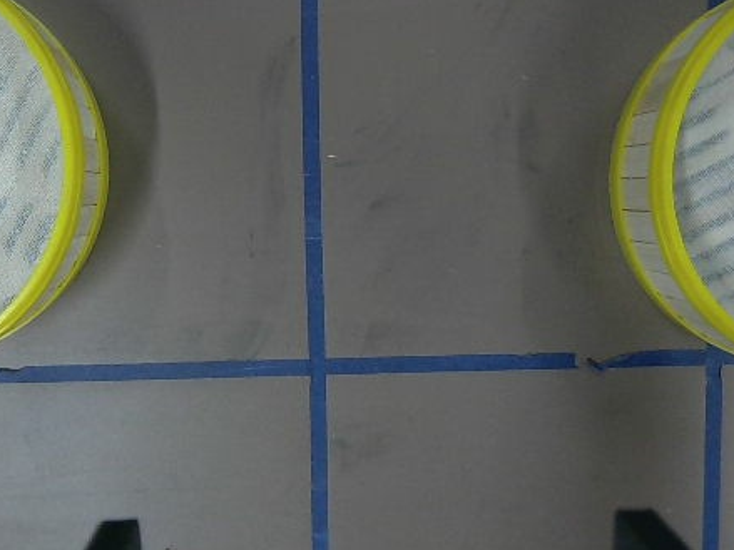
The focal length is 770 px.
- What distance is the point at (427, 32) from the camera at?
a) 44 cm b) 30 cm
- a) 44 cm
- What is the Euclidean distance between the point at (427, 32) and the point at (474, 468)?
a) 16 cm b) 26 cm
- b) 26 cm
- What depth would a depth sensor at the camera report for the point at (474, 468)?
a) 47 cm b) 96 cm
- a) 47 cm
- how far is the point at (168, 126) from the point at (417, 341) in real life
a) 12 cm b) 7 cm c) 31 cm d) 19 cm
- d) 19 cm
- Does the point at (417, 341) fall at a range of less than 20 cm from the camera?
a) Yes b) No
- b) No
